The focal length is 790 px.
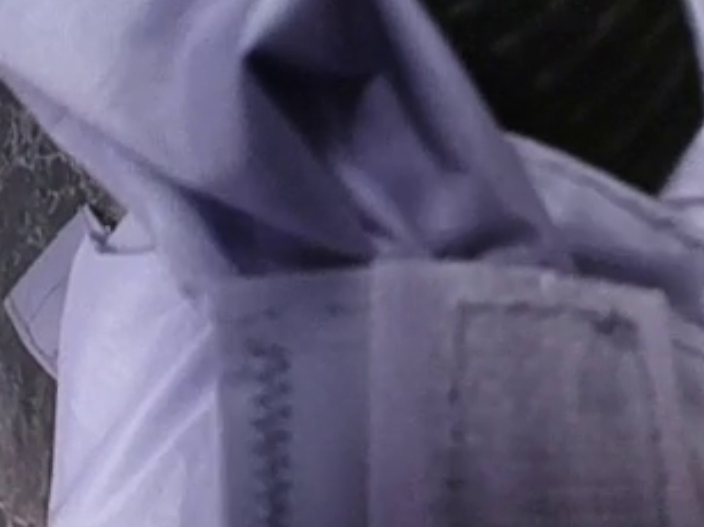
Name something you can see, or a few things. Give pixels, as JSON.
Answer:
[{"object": "folds", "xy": [224, 107]}, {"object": "stitched fastening strap", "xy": [523, 521]}]

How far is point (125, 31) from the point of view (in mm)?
48

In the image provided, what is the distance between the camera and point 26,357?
184 millimetres

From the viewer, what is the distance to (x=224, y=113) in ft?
0.159

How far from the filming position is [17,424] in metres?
0.186

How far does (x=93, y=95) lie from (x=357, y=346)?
25 mm

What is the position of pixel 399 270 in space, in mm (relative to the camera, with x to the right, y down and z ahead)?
(3, 0, 52)

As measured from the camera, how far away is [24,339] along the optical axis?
185 millimetres

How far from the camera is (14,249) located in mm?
188

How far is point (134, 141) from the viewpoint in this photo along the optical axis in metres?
0.051

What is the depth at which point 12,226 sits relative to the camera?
189 mm

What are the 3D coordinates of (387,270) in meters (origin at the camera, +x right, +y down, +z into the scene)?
(0.002, 0.000, 0.052)
